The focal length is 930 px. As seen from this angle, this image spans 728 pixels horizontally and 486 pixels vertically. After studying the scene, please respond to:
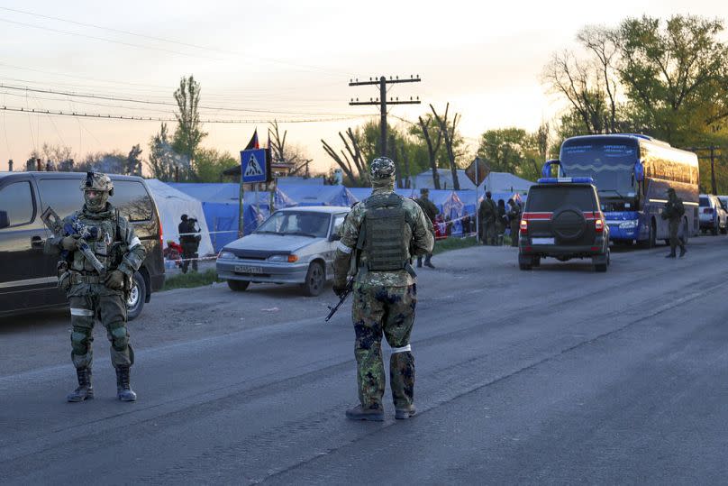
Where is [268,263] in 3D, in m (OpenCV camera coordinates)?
(-1.52, 0.33, 14.89)

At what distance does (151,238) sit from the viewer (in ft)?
41.3

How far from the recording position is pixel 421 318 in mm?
12234

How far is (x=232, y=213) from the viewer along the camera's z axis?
101 ft

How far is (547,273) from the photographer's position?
19.7 meters

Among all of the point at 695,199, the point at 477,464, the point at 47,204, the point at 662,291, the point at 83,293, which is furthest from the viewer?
the point at 695,199

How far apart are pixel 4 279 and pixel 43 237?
0.72 metres

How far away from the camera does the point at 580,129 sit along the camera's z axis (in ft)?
228

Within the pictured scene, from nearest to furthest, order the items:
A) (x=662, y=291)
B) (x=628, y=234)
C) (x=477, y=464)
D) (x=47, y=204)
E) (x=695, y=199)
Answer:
(x=477, y=464)
(x=47, y=204)
(x=662, y=291)
(x=628, y=234)
(x=695, y=199)

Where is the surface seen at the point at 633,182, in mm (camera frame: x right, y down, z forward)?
(8054, -1802, 27875)

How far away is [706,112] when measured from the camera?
63000mm

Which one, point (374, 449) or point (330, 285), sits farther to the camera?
point (330, 285)

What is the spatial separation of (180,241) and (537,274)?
8.73 m

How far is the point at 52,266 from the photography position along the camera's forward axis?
11.1 m

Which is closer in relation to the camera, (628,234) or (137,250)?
(137,250)

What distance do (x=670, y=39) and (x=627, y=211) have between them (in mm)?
39426

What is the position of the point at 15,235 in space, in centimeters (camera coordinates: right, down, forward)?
(-400, -8, 1073)

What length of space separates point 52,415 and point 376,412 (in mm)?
2262

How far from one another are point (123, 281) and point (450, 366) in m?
3.06

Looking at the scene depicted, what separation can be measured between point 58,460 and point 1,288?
19.1ft

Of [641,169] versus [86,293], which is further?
[641,169]

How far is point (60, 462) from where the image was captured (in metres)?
5.20

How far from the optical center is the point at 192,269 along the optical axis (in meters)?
21.9
